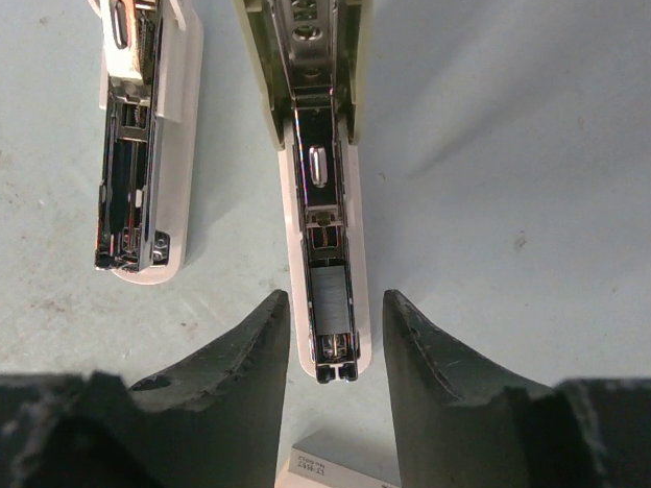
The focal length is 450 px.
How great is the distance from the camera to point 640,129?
176mm

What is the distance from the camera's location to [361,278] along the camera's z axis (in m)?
0.17

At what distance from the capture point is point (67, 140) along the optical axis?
0.576 feet

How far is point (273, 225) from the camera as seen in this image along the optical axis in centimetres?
18.1

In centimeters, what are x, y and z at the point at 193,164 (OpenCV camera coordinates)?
(-5.1, -3.1, 17.5)

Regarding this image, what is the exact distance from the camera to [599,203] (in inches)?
7.10

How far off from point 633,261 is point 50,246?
0.24m

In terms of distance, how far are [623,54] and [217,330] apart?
0.643ft

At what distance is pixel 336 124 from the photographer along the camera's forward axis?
137 mm

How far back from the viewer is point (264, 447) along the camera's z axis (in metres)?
0.10

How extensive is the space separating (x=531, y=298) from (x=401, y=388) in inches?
4.38

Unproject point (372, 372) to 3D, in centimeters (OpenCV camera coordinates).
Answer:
(2.0, 5.5, 19.1)

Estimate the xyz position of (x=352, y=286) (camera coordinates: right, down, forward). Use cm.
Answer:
(1.0, 1.5, 16.1)

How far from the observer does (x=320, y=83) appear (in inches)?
4.93

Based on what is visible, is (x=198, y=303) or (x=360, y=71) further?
(x=198, y=303)

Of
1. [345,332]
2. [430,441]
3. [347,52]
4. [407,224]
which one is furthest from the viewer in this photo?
[407,224]

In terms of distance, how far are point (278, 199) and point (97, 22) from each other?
9.4cm

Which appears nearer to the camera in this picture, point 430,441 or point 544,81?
point 430,441

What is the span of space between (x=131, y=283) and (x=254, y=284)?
0.153ft

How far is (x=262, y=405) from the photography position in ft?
0.31

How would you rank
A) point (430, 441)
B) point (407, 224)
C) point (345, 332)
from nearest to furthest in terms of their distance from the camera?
point (430, 441), point (345, 332), point (407, 224)

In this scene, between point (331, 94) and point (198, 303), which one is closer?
point (331, 94)

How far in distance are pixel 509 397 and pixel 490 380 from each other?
0.04 metres
